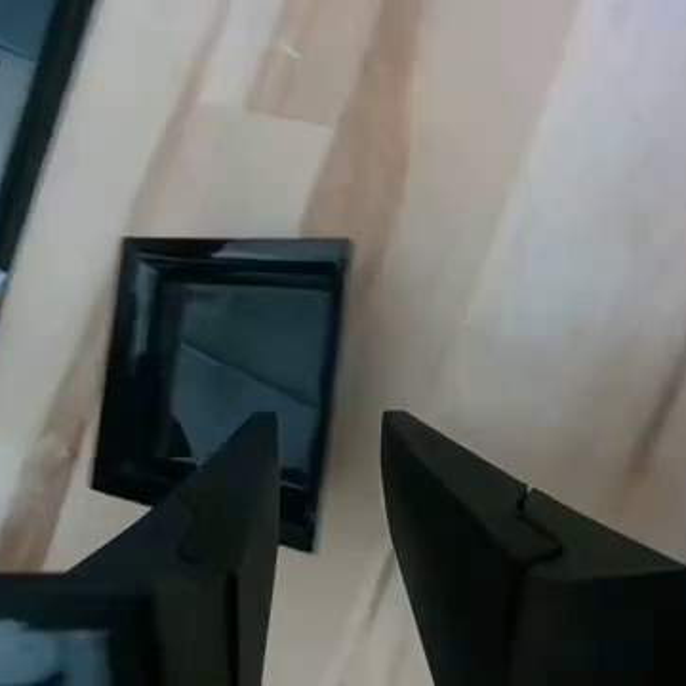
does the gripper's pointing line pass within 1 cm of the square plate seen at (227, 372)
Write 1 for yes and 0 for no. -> 0
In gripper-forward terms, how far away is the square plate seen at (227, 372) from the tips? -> about 4 cm
